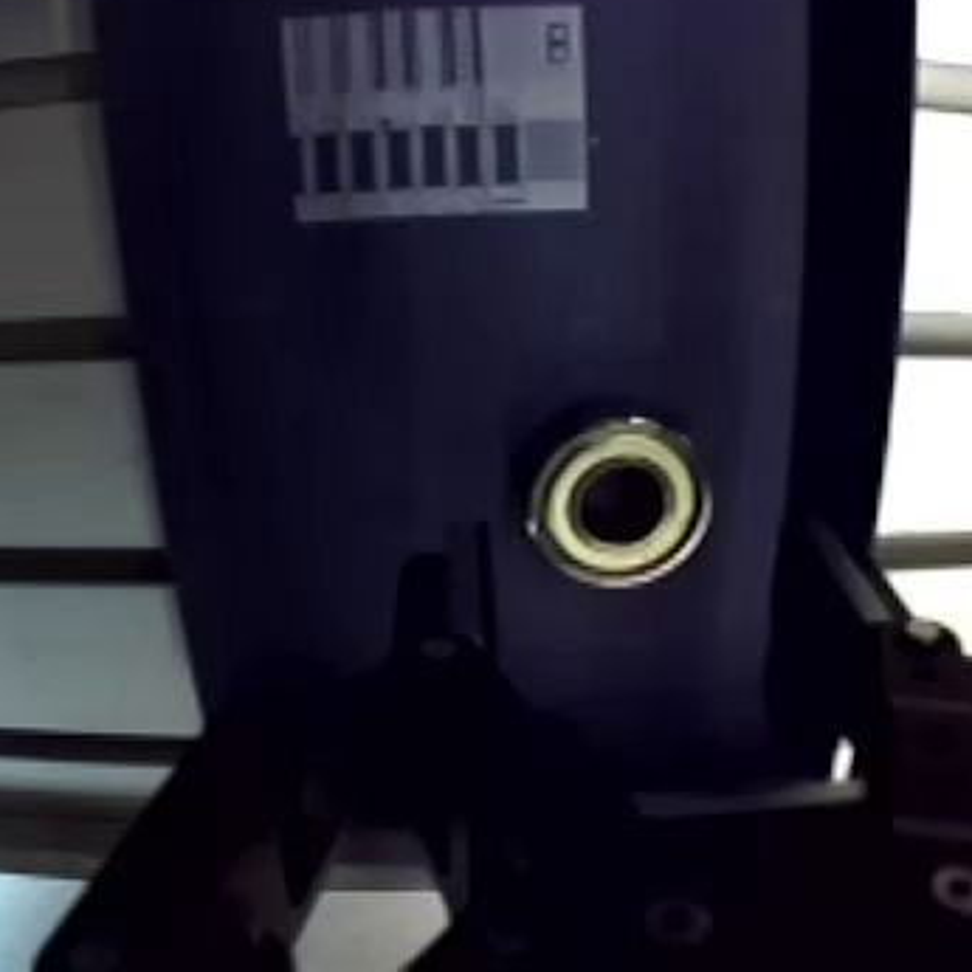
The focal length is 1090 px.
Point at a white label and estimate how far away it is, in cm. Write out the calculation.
Pixel: (432, 91)
Endpoints: (288, 119), (584, 105)
Span in pixels = √((584 − 288)² + (119 − 105)²) = 296 px
Physical span ≈ 5.0 cm
Depth = focal length × physical span ÷ span in pixels = 1090 × 5.0 ÷ 296 = 18.4 cm
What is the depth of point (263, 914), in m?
0.101
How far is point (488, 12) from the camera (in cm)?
16.9
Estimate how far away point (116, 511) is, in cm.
21.3
